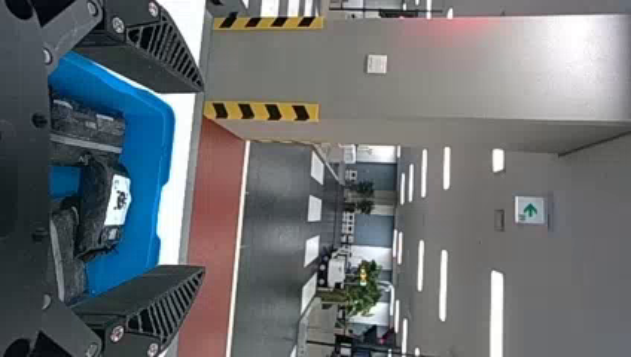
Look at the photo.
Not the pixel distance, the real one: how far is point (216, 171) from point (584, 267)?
Approximately 284.0 centimetres.

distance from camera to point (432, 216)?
It's about 762.2 centimetres away.

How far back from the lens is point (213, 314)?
The depth is 277.6 centimetres.

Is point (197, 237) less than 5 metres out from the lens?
yep

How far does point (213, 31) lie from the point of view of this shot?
229.3 centimetres, roughly.

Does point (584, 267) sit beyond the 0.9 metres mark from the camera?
yep

